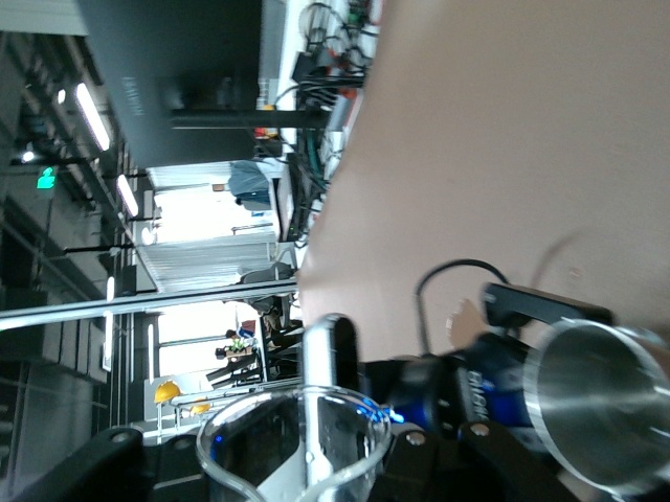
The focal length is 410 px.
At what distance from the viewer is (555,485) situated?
0.085 m

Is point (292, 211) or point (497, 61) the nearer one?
point (497, 61)

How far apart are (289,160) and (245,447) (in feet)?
3.512

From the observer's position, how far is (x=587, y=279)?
0.897 feet

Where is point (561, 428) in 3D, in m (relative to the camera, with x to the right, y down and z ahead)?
(0.095, 0.075, 0.171)

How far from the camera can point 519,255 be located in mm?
336

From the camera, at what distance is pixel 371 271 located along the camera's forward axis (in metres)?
0.691

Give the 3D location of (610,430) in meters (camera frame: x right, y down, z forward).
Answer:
(0.114, 0.074, 0.168)

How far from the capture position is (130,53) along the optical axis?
2.497ft

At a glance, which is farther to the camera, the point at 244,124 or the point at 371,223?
the point at 244,124

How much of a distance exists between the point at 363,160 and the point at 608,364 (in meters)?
0.550

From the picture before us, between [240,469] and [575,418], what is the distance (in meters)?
0.149

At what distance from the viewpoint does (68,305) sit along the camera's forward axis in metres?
1.220

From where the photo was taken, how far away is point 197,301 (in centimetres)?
131.4

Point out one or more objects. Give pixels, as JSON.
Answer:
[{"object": "clear glass cup", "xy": [297, 438]}]

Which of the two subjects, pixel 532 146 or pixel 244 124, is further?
pixel 244 124

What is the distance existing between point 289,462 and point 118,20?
822mm

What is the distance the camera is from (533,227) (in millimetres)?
318
